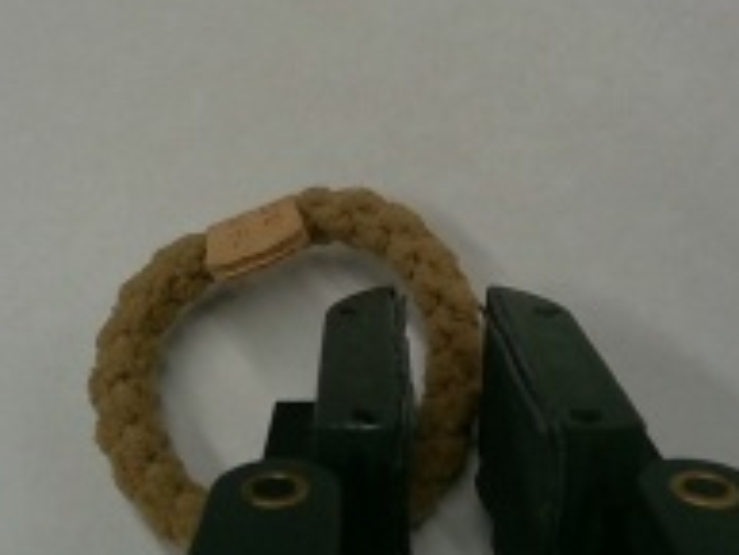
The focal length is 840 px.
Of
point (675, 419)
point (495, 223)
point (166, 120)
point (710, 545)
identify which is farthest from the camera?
point (166, 120)

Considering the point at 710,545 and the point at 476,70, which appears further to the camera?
the point at 476,70

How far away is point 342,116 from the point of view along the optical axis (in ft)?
0.477

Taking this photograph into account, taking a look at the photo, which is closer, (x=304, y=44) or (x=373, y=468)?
(x=373, y=468)

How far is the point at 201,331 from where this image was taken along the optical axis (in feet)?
0.422

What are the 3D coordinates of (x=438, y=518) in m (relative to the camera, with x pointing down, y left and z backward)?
(0.026, -0.007, -0.089)

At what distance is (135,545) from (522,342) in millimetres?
63

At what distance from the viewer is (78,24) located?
17.4cm

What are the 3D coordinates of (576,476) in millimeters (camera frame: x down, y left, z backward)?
(17, -17, -70)

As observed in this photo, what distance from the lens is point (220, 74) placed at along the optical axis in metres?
0.157

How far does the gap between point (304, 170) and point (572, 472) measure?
8.4 centimetres

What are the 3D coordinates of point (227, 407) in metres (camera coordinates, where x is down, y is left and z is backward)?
(0.019, 0.021, -0.121)

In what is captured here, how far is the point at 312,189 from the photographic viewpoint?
13.1 centimetres

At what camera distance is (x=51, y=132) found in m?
0.158

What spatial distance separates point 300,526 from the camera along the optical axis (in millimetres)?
62

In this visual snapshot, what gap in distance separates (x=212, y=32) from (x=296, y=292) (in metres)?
0.064

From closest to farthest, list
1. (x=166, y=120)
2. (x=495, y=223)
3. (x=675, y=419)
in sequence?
(x=675, y=419)
(x=495, y=223)
(x=166, y=120)

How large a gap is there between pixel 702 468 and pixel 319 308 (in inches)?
2.69

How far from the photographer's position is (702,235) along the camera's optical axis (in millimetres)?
120

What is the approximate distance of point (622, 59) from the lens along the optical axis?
0.139 meters

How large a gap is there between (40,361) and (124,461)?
2.8cm

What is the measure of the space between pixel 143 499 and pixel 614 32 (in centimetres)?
10.6

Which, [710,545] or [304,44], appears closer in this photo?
[710,545]
